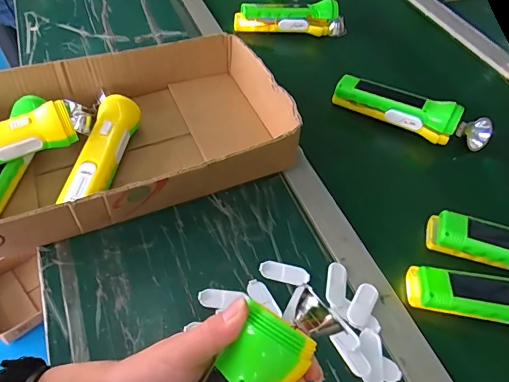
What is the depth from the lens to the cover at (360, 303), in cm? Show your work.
Opposite edges: (371, 284), (353, 326)
Physical size across the line of sight ≈ 4.5 cm
Apparent size = √((371 − 353)² + (326 − 284)²) = 46 px
Focal length ≈ 410 px
Distance from the camera = focal length × physical size ÷ apparent size = 410 × 4.5 ÷ 46 = 40.1 cm
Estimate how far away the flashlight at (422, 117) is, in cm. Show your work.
Opposite edges: (333, 94), (492, 135)
Physical size across the line of sight ≈ 22.9 cm
Apparent size = √((492 − 333)² + (135 − 94)²) = 164 px
Distance from the camera = focal length × physical size ÷ apparent size = 410 × 22.9 ÷ 164 = 57.2 cm
